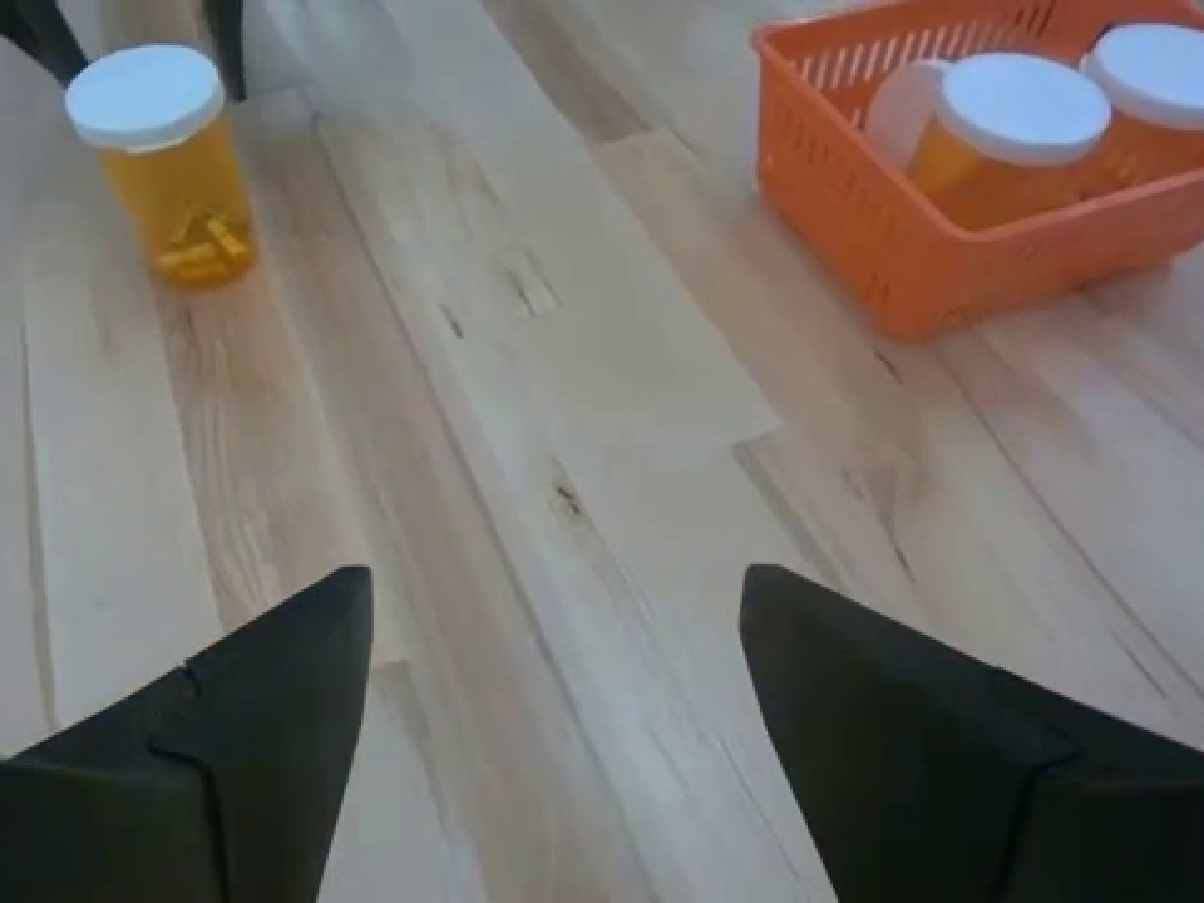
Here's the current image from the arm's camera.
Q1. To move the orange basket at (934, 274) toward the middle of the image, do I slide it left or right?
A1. left

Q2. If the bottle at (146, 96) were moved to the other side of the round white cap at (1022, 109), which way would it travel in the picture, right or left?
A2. right

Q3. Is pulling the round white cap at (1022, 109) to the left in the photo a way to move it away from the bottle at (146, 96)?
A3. no

